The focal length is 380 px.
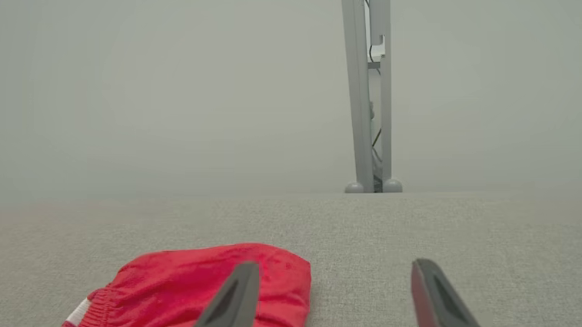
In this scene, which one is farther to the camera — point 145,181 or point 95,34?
point 145,181

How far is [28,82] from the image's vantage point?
82.0cm

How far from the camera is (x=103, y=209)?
0.532 meters

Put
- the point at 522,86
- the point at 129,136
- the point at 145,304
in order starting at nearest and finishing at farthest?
the point at 145,304 < the point at 522,86 < the point at 129,136

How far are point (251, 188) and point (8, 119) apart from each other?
51.8 centimetres

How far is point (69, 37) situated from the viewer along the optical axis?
30.07 inches

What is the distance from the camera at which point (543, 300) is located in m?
0.255

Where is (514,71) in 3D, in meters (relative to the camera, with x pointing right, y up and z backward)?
(0.369, 0.153, -0.626)

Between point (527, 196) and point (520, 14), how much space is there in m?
0.334

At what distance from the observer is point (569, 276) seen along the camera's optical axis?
275 millimetres

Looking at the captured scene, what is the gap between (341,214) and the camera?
1.379 feet

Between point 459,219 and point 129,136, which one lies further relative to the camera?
point 129,136

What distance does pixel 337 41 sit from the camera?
673 millimetres

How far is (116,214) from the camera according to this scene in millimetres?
508

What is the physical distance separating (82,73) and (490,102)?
0.744m

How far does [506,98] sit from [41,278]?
707mm

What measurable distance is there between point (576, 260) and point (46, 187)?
3.350 feet

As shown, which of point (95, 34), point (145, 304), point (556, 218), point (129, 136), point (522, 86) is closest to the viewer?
point (145, 304)

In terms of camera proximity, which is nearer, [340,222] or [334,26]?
[340,222]

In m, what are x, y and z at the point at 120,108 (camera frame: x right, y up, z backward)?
(-0.328, 0.101, -0.804)

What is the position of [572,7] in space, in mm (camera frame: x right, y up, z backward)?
(423, 237, -572)

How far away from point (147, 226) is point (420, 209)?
31.7 centimetres

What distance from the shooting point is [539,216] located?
365 millimetres
